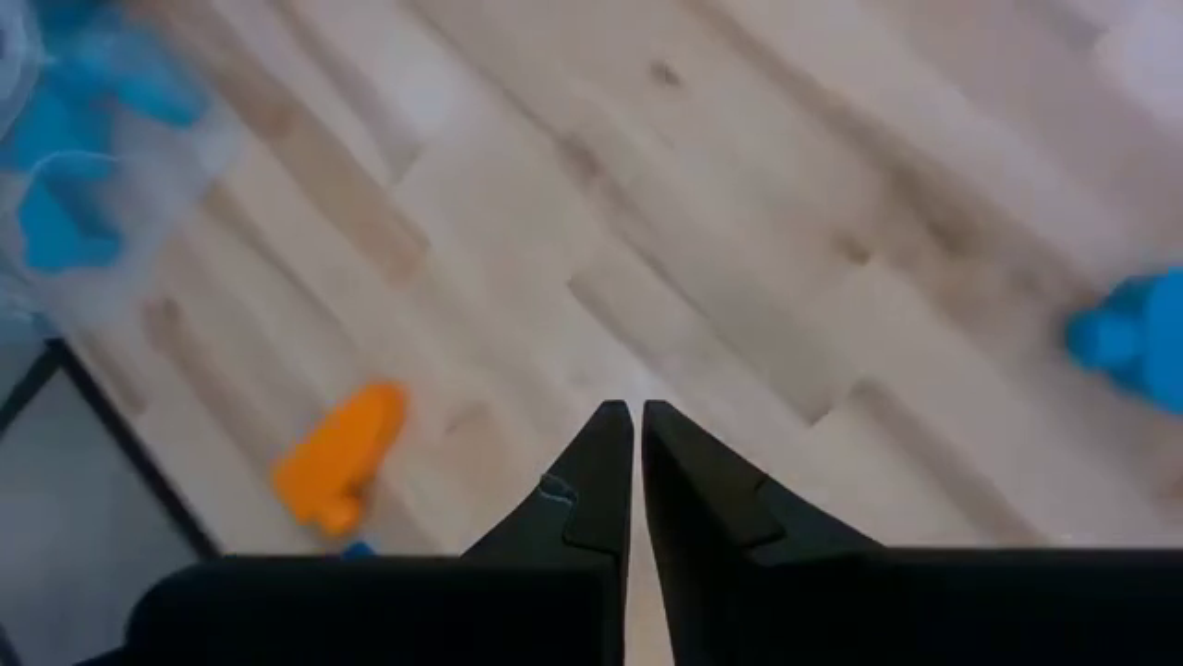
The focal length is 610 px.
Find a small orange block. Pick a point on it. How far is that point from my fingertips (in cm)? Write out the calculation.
Where the fingertips would meet: pixel (647, 431), depth ≈ 10.9 cm
Small orange block: pixel (322, 478), depth ≈ 37.3 cm
Forward = object depth − fingertip depth = 37.3 − 10.9 = 26.4 cm
Right of the fingertips ≈ -17.6 cm
Down from the fingertips ≈ 7.5 cm
Distance = √(forward² + right² + down²) = √(26.4² + (-17.6)² + 7.5²) = 32.6 cm
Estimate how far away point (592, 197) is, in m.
0.358
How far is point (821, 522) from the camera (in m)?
0.063
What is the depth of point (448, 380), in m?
0.384
